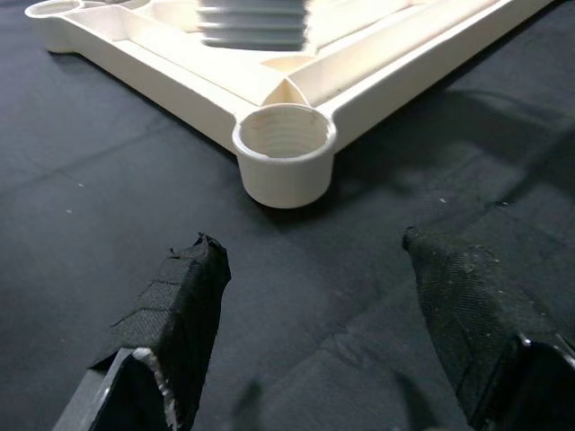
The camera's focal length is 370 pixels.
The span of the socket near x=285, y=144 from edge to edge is 2.0in.
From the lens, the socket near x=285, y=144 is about 8.7in away.
